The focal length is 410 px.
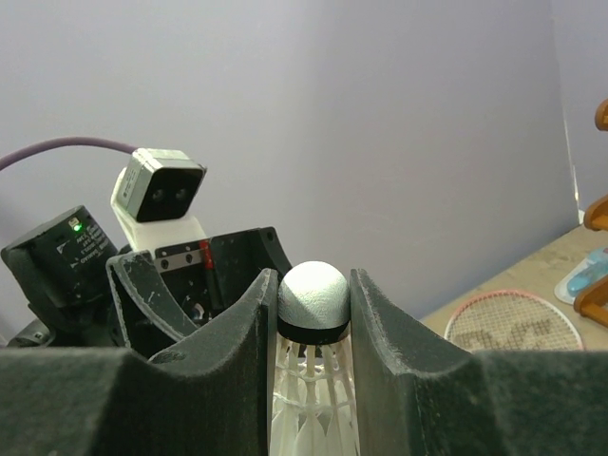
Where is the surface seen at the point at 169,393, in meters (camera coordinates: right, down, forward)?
(-0.014, 0.018, 0.044)

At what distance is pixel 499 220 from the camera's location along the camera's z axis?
0.80 metres

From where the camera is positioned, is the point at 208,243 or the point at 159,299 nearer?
the point at 159,299

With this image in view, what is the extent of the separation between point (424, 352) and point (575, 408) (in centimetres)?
4.5

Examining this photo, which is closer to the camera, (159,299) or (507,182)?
(159,299)

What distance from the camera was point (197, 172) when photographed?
268 millimetres

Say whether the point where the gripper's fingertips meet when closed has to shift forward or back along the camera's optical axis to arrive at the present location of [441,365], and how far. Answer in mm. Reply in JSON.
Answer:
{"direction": "back", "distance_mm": 82}

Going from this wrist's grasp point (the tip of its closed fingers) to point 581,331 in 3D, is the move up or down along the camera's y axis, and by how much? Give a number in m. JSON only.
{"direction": "down", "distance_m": 0.137}

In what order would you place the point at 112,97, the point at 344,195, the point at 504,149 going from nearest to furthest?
the point at 112,97 < the point at 344,195 < the point at 504,149

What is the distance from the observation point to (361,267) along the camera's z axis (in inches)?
29.65

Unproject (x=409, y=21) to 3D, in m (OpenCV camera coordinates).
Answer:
(0.167, -0.324, 0.643)

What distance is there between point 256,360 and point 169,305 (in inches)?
5.82

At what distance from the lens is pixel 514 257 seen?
2.738 feet

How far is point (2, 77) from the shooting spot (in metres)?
0.54

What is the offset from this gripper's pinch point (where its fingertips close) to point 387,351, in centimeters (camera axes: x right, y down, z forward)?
(1.1, 0.5, -7.4)

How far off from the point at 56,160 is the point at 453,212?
2.155ft

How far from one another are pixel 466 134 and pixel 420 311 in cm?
35.0

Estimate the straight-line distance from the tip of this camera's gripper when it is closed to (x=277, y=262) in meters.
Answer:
0.16

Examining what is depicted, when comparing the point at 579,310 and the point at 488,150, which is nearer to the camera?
the point at 579,310

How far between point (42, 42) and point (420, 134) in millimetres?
567

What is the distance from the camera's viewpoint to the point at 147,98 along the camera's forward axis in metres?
0.59

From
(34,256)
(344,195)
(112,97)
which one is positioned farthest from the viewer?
(344,195)

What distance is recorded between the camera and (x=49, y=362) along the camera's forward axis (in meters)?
0.03

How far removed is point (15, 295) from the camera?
63.2 centimetres

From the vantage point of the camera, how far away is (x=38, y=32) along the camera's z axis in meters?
0.54

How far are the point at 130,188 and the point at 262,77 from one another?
0.42m

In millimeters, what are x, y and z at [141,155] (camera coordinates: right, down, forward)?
(-96, -43, 247)
